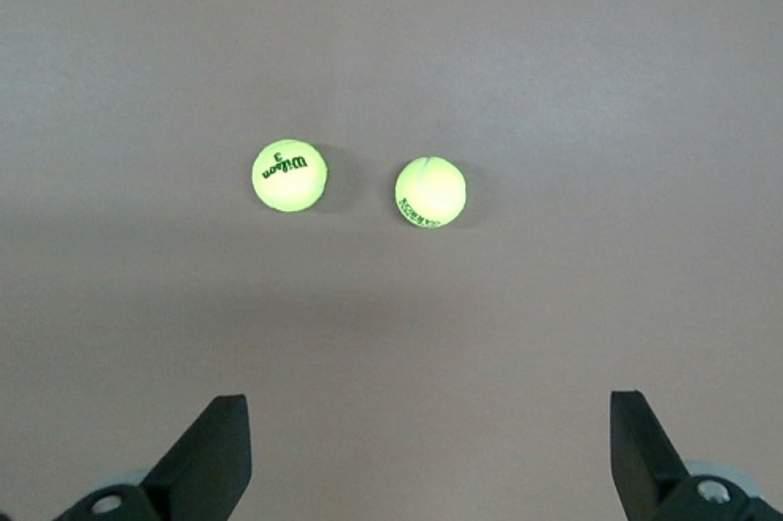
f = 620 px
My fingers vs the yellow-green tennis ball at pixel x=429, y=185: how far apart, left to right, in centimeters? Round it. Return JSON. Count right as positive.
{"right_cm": -2}
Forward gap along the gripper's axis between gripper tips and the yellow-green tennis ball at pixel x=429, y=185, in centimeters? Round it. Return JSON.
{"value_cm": 40}
